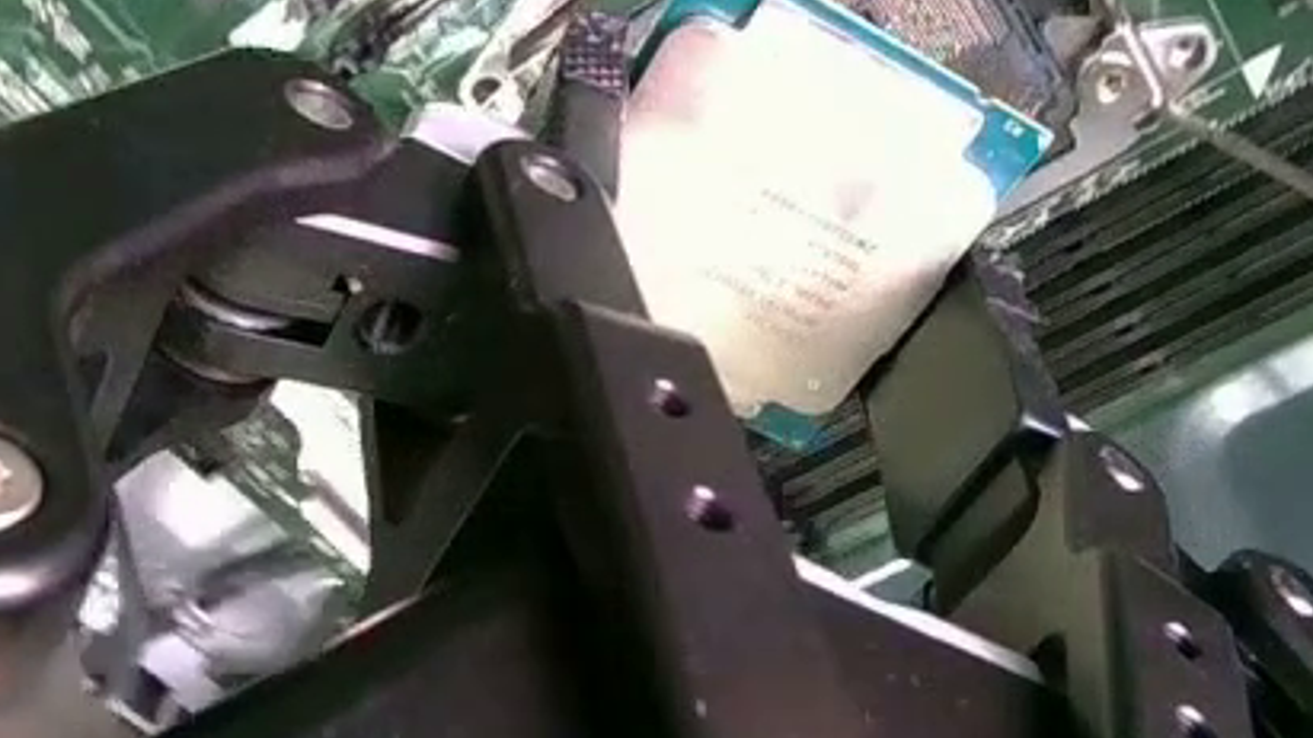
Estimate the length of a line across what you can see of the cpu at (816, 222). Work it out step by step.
Physical span ~ 4.2 cm
Edge pixels: (624, 109), (935, 293)
Span in pixels = sqrt((935 - 624)**2 + (293 - 109)**2) = 361 px
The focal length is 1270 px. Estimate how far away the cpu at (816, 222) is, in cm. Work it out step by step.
Distance = focal length * physical span / span in pixels = 1270 * 4.2 / 361 = 14.8 cm
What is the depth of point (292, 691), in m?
0.06
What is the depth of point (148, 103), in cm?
9.3
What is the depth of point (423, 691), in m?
0.07
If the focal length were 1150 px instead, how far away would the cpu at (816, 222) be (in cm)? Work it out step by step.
Distance = focal length * physical span / span in pixels = 1150 * 4.2 / 361 = 13.4 cm
